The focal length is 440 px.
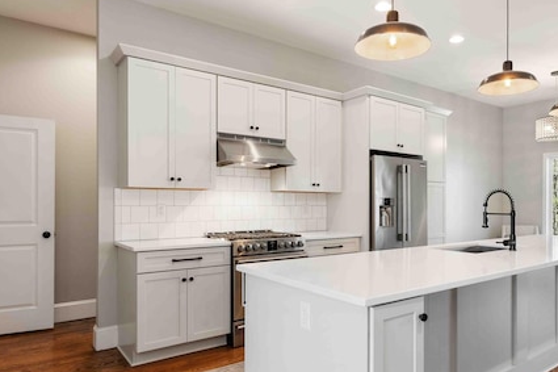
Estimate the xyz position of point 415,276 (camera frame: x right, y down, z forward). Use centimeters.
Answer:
(65, 43, 202)

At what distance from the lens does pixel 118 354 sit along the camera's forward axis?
377 cm

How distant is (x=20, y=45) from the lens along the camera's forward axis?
4.71 m

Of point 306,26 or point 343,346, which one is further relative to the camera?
point 306,26

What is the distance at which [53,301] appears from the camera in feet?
15.2

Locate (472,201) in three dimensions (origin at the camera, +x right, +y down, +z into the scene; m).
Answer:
(3.21, 0.26, 6.98)

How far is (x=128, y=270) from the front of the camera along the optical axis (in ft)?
12.1

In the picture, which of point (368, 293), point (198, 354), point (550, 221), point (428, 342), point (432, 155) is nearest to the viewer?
point (368, 293)

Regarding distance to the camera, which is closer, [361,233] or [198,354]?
[198,354]

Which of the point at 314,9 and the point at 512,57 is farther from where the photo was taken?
the point at 512,57

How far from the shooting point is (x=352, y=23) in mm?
4244

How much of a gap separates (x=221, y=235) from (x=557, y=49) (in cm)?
417

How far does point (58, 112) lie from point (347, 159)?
121 inches

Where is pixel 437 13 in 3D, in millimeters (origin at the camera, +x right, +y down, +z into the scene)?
(1459, -1579, 3876)

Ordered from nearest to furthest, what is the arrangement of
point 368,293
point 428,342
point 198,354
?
point 368,293
point 428,342
point 198,354

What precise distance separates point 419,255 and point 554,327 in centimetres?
137

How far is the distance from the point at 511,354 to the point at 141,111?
3.32 metres

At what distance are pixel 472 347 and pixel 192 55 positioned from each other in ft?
11.5

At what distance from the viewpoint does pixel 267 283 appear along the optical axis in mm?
2190

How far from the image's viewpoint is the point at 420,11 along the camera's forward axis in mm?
3841

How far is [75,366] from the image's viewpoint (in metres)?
3.54

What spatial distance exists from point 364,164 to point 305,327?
303 centimetres

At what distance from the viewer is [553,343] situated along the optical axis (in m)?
3.07
